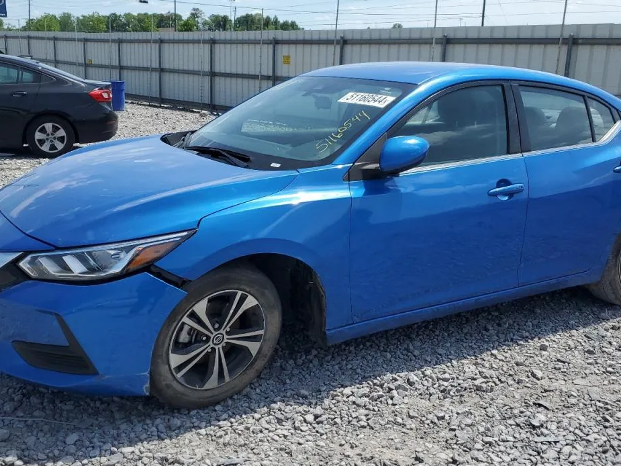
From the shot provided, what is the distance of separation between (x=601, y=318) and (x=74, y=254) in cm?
360

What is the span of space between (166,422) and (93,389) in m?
0.39

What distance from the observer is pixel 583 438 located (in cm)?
342

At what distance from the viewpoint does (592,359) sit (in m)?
4.36

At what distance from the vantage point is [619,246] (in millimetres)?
5032

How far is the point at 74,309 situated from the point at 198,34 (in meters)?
20.7

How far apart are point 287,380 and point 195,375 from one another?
1.94 feet

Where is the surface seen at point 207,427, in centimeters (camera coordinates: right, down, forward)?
(-48, 91, 340)

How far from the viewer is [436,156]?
4.11m

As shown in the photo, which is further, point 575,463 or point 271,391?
point 271,391

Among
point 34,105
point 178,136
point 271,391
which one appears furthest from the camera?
point 34,105

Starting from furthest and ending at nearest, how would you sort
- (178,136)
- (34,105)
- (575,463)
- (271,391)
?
(34,105), (178,136), (271,391), (575,463)

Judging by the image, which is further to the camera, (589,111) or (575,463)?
(589,111)

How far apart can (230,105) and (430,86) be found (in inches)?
687

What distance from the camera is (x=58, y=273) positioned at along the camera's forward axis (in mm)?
3155

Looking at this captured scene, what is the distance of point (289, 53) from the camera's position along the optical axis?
64.0 ft

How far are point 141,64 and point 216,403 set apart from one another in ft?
76.3

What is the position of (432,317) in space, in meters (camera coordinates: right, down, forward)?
(0.70, 0.49, 4.22)

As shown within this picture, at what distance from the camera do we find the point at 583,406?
375cm

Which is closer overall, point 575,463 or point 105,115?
point 575,463

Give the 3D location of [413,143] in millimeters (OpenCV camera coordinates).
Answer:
(523, -456, 3755)

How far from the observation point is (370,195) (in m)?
3.78

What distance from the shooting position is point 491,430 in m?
3.47
